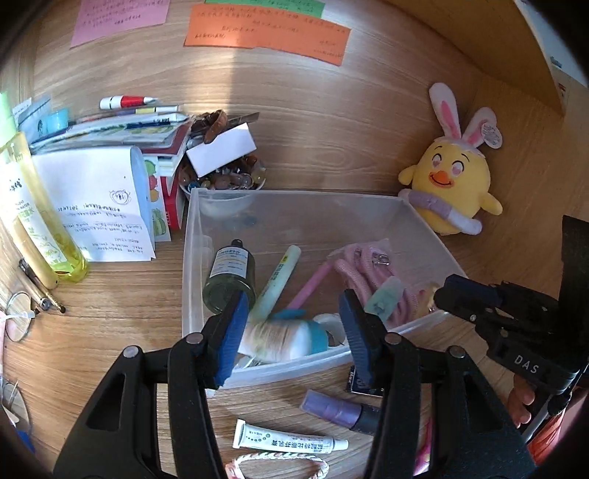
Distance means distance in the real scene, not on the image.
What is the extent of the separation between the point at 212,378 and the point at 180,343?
0.018 m

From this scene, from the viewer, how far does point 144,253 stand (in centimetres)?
20.2

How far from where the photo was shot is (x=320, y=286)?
0.229 metres

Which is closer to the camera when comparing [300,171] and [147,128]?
[147,128]

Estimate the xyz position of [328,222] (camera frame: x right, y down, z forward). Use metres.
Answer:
(0.041, -0.019, 0.265)

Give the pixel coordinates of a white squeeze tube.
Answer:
[291, 440]

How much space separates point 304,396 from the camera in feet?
0.499

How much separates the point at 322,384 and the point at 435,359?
128mm

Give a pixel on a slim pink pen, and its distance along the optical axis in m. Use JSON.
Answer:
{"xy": [309, 289], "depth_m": 0.221}

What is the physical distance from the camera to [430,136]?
1.183 feet

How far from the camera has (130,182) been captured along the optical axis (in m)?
0.133

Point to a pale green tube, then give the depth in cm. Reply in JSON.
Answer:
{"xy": [279, 280], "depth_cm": 21.0}

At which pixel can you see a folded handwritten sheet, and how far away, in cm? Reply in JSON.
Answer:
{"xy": [103, 213], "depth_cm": 15.0}

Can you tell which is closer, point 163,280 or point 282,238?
point 163,280

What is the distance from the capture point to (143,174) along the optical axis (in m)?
0.159

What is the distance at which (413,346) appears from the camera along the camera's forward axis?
0.226 ft

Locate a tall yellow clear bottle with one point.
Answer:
(40, 235)

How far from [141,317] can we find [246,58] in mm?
311

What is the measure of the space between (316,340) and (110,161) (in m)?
0.198

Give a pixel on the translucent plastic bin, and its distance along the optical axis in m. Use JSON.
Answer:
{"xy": [191, 258], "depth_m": 0.137}

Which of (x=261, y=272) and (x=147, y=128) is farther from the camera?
(x=261, y=272)

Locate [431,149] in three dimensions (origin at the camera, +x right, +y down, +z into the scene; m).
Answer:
(0.252, -0.165, 0.337)

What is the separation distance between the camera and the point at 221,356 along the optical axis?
71mm
